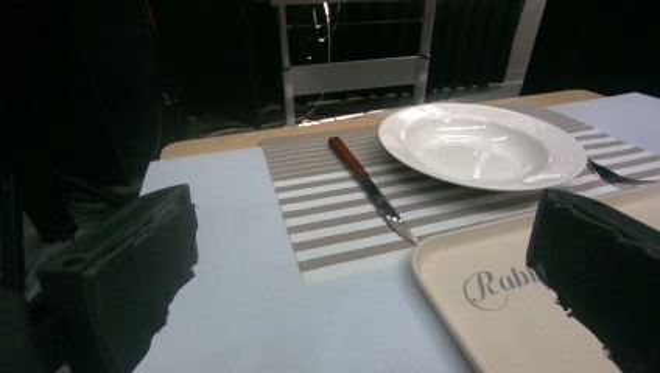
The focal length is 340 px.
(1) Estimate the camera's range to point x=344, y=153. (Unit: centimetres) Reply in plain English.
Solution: That's 40.0 cm.
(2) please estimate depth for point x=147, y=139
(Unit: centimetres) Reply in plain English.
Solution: I'd estimate 134.0 cm.
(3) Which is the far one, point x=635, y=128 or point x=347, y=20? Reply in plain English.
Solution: The more distant is point x=347, y=20.
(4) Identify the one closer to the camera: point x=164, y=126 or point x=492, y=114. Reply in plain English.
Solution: point x=492, y=114
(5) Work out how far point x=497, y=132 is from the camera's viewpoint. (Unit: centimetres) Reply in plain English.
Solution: It's roughly 42.5 cm from the lens.
